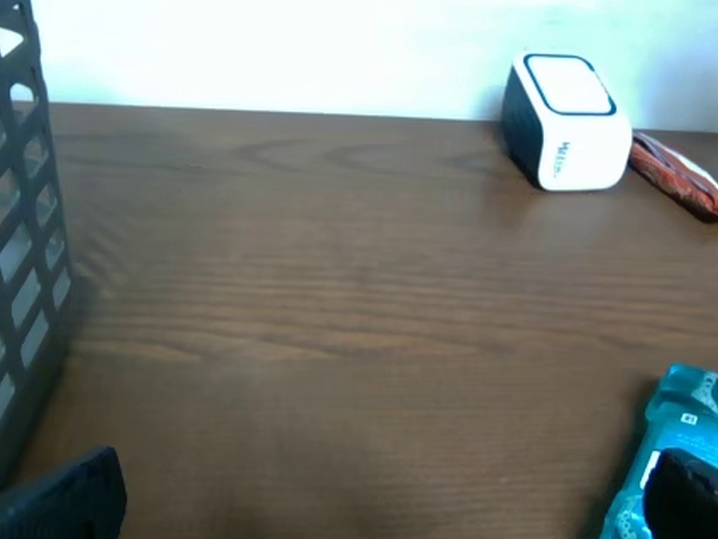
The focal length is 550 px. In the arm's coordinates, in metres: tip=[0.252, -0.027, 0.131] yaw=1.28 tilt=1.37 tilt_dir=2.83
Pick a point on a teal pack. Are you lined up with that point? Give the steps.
Teal pack: pixel (713, 417)
Where the gripper would land if lowered straight down: below the image
Gap right in the image ≈ 0.166 m
Gap up in the image ≈ 0.108 m
Image right, in the arm's axes = (cos(yaw), sin(yaw)) = (cos(1.28), sin(1.28)) = (0.287, 0.958)
Image up, in the arm's axes = (-sin(yaw), cos(yaw)) = (-0.958, 0.287)
Move = gap right × image right + gap up × image up = 0.166 × (0.287, 0.958) + 0.108 × (-0.958, 0.287) = (-0.056, 0.190) m
New position = tip + move = (0.252, -0.027) + (-0.056, 0.190) = (0.196, 0.163) m
Length of the move = √((-0.056)² + 0.190²) = 0.198 m
Lined up (within 0.02 m)? 0.198 ≥ 0.02, so no
